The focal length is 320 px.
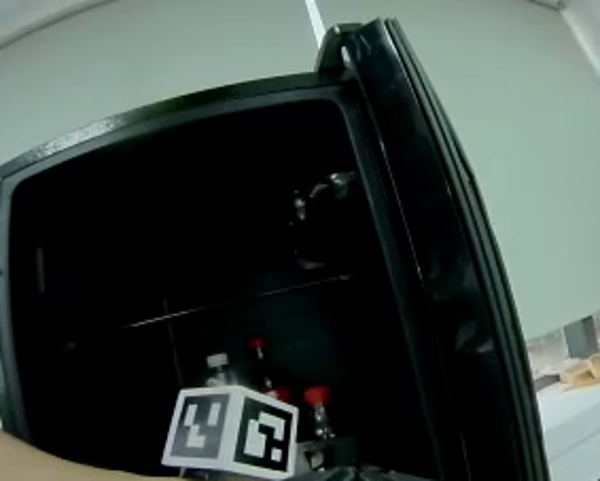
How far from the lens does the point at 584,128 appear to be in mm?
1250

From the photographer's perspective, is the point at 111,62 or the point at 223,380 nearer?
the point at 223,380

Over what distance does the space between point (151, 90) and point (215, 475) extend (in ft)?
4.32

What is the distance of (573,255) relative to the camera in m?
1.03

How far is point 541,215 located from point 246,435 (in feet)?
4.44

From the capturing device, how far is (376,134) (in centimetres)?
24.3

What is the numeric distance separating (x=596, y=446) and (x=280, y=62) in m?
1.77

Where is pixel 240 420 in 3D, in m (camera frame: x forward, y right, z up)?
(0.208, -0.047, -0.128)

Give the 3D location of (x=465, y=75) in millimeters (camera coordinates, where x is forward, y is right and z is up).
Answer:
(1253, 688, 761)

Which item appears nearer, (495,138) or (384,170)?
(384,170)

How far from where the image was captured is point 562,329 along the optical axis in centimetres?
96.7

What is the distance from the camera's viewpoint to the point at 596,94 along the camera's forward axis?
4.436ft

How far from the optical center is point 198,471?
0.20 meters

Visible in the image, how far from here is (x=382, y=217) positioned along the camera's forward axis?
0.24m

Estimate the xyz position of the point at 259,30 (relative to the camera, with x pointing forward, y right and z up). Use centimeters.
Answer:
(126.7, -18.7, 86.9)

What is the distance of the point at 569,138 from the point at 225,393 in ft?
5.83

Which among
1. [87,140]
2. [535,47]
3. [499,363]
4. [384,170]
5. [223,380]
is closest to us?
[499,363]

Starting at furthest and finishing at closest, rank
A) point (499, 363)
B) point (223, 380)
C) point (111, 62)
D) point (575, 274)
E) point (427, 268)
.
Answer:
1. point (111, 62)
2. point (575, 274)
3. point (223, 380)
4. point (427, 268)
5. point (499, 363)

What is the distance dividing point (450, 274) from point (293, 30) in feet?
4.65

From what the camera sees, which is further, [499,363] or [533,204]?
[533,204]

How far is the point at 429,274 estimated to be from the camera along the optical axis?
0.667ft

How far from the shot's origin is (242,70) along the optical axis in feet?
3.93

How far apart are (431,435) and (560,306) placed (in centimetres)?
120.1
